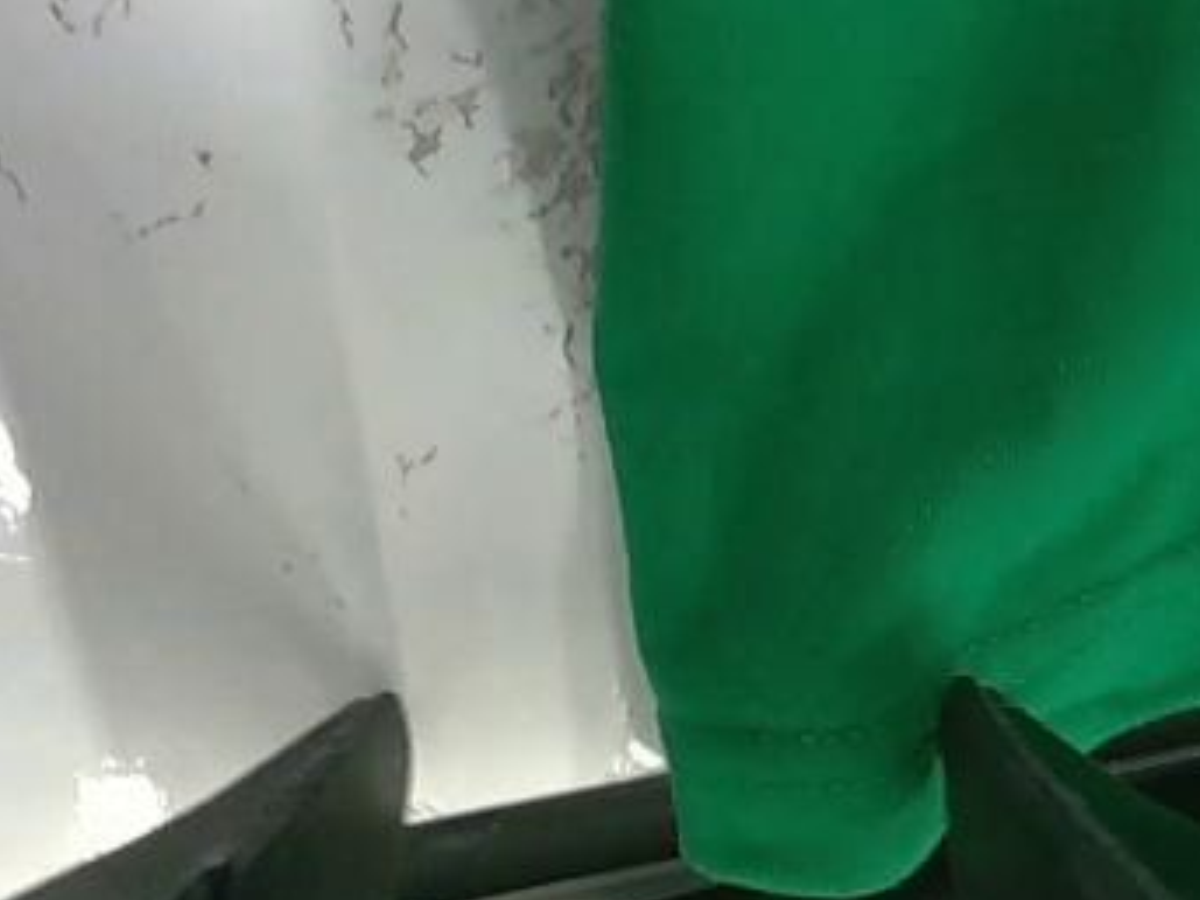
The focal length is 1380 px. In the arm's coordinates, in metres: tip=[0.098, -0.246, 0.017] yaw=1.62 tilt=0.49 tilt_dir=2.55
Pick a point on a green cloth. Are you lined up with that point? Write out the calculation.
Green cloth: at (1194, 218)
Going straight down, the gripper lands at: (666, 731)
Gap right in the picture: about 0.049 m
Gap up in the picture: about 0.054 m
Picture right, in the arm's axes = (cos(yaw), sin(yaw)) = (cos(1.62), sin(1.62)) = (-0.049, 0.999)
Picture up, in the arm's axes = (-sin(yaw), cos(yaw)) = (-0.999, -0.049)
Move = gap right * picture right + gap up * picture up = 0.049 * (-0.049, 0.999) + 0.054 * (-0.999, -0.049) = (-0.056, 0.046) m
Goal = tip + move = (0.098, -0.246) + (-0.056, 0.046) = (0.042, -0.200) m
Length of the move = sqrt((-0.056)^2 + 0.046^2) = 0.072 m
Lined up (within 0.02 m)? 0.072 >= 0.02, so no
